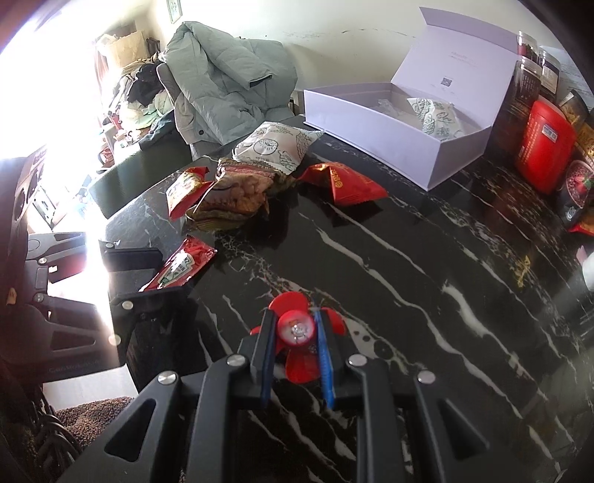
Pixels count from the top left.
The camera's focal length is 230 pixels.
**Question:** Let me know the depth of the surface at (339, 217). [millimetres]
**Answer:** 189 millimetres

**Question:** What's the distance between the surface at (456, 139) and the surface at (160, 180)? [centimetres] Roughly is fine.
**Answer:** 103 centimetres

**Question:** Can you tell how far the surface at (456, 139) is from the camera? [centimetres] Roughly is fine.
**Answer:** 17 centimetres

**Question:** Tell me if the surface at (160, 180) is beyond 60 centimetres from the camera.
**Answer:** yes

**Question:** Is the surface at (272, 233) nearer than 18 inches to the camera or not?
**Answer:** yes

